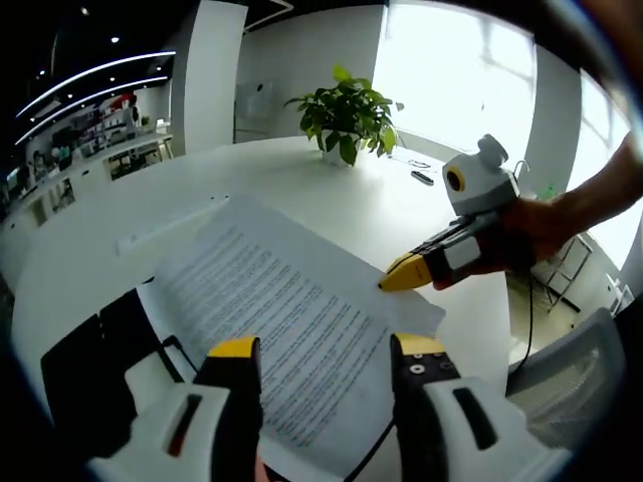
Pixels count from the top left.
**Seen from the camera, which is farther off, the spot at pixel (258, 186) or the plant at (347, 111)?**
The plant at (347, 111)

**How far does the spot at pixel (461, 259) lie from the point of view of this shot?**
Around 0.153 metres

**What's the camera-distance offset of the spot at pixel (264, 111) beyond the spot at pixel (421, 343)?**
Around 2.503 metres

**I'd like to know the distance between the spot at pixel (329, 95) and the plant at (347, 111).**
Around 0.102 metres

**Seen from the camera, which is farther off, the spot at pixel (329, 95) or the spot at pixel (231, 277)?**
The spot at pixel (329, 95)

